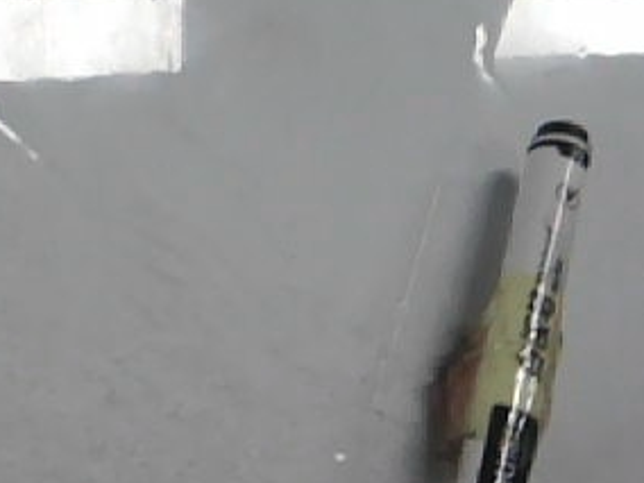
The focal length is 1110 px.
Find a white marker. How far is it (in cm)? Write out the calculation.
Location: (518, 352)
Edges: (473, 393), (547, 406)
Apparent size = sqrt((547 - 473)**2 + (406 - 393)**2) = 75 px
Real size ~ 1.7 cm
Depth = focal length * real size / apparent size = 1110 * 1.7 / 75 = 25.2 cm
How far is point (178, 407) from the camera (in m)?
0.246
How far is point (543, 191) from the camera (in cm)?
28.9
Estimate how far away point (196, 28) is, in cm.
26.6
